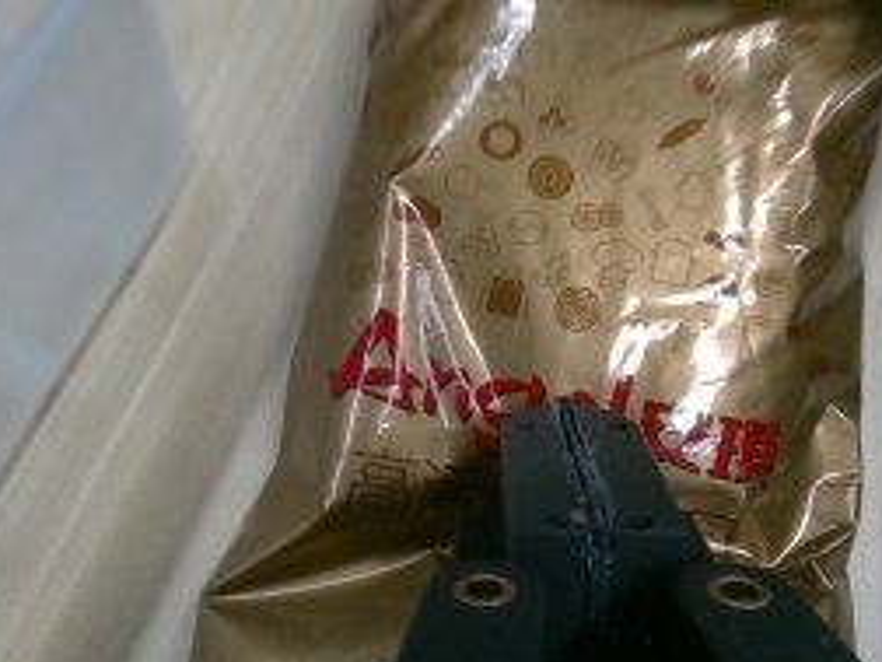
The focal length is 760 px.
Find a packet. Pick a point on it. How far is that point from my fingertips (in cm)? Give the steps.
Where the fingertips would meet: pixel (566, 464), depth ≈ 11.2 cm
Packet: pixel (607, 169), depth ≈ 9.5 cm
Forward = object depth - fingertip depth = 9.5 - 11.2 = -1.7 cm
Right of the fingertips ≈ 0.4 cm
Down from the fingertips ≈ -3.8 cm
Straight-line distance = √(forward² + right² + down²) = √((-1.7)² + 0.4² + (-3.8)²) = 4.2 cm
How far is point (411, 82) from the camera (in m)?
0.10
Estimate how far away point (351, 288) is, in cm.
9.1
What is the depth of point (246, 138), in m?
0.14
